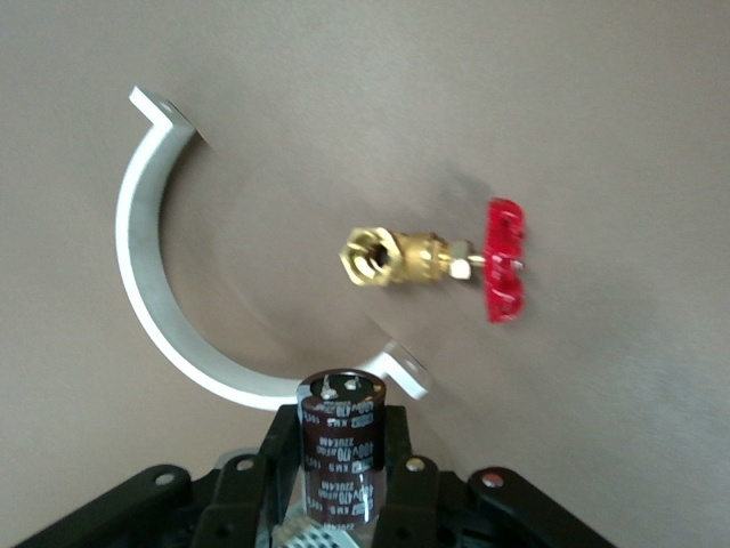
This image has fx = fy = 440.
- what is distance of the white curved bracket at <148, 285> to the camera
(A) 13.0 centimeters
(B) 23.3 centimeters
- B
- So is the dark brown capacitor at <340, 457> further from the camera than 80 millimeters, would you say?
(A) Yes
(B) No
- A
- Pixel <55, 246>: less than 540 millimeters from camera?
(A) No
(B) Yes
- B
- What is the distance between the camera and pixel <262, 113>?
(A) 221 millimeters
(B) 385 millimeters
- A
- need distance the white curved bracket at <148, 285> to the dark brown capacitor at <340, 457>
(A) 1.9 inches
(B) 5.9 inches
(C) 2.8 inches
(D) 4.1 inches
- B
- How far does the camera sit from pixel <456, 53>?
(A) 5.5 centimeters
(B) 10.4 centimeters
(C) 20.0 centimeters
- C
